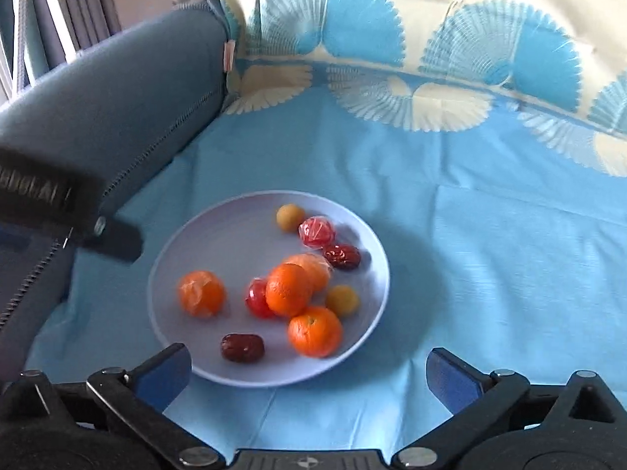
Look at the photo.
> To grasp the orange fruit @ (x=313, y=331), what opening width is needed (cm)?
3.8
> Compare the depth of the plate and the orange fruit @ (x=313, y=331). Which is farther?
plate
